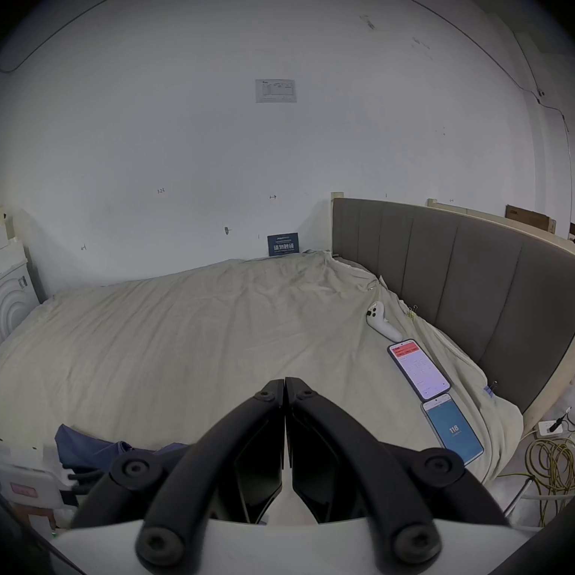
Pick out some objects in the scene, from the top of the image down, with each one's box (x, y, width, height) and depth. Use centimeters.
- dark blue sign: [268, 233, 31, 23]; 121.5 cm
- white VR controller: [366, 301, 38, 42]; 51.3 cm
- smartphone: [388, 340, 62, 61]; 34.3 cm

